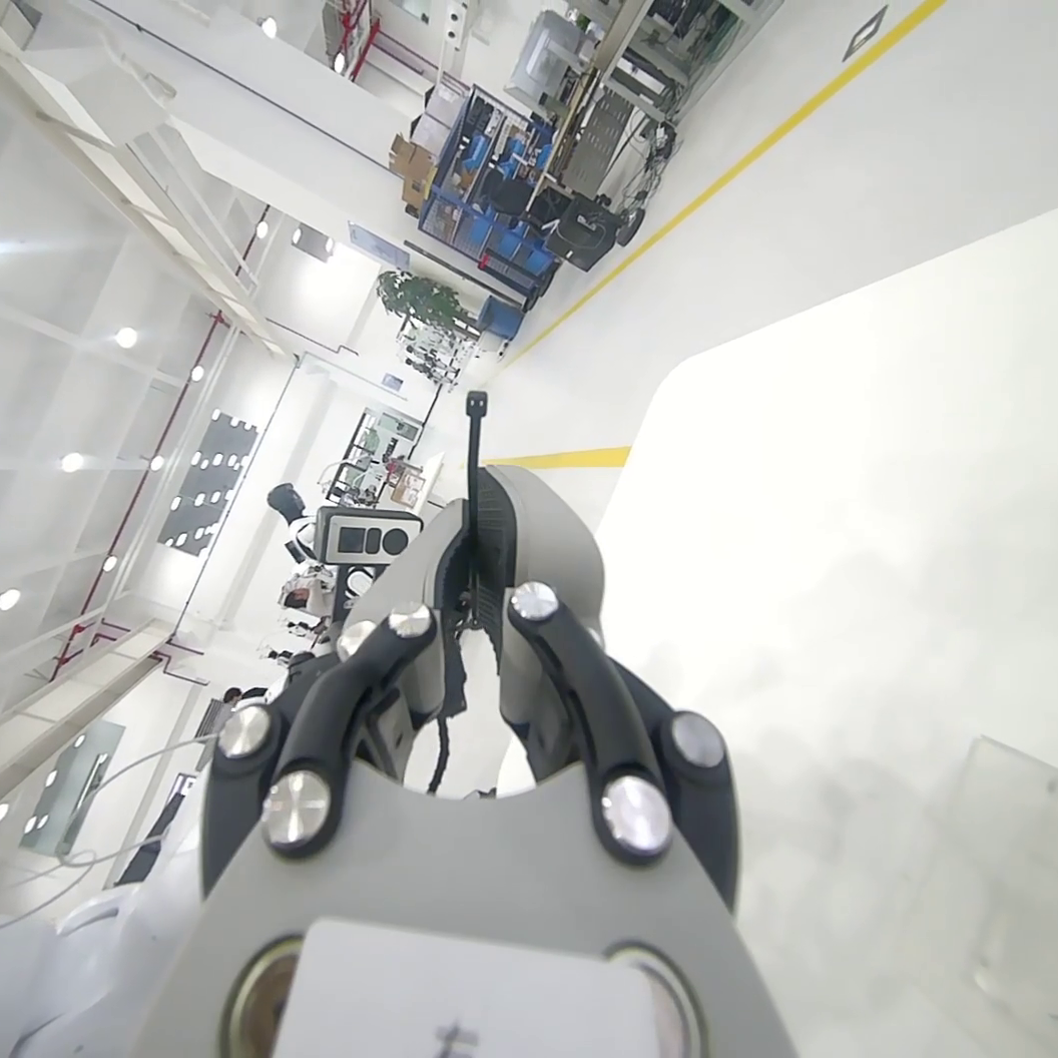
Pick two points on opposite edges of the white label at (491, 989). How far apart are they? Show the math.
Physical size: about 3.8 cm
Edge pixels: (291, 989), (668, 989)
Apparent size = 668 - 291 = 377 px
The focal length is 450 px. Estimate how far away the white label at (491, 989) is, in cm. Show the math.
Distance = focal length * physical size / apparent size = 450 * 3.8 / 377 = 4.5 cm
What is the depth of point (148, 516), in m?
6.287
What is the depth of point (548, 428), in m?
3.126
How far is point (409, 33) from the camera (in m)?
5.130
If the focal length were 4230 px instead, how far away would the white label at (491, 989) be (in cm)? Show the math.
Distance = focal length * physical size / apparent size = 4230 * 3.8 / 377 = 42.6 cm
